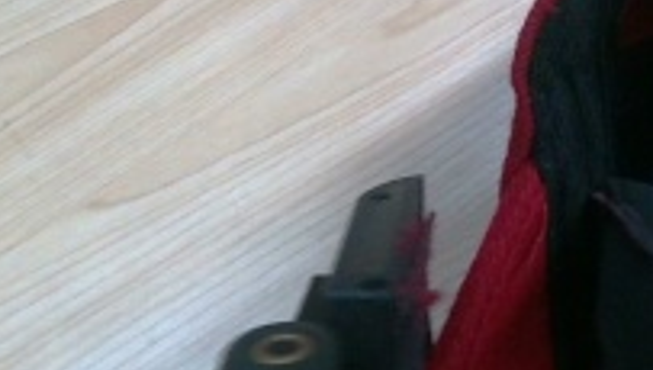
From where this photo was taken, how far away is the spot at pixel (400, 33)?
19 cm
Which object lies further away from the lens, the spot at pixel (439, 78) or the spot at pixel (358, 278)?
the spot at pixel (439, 78)
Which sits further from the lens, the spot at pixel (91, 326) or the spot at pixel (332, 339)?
the spot at pixel (91, 326)
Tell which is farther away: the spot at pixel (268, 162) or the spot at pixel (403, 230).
the spot at pixel (268, 162)
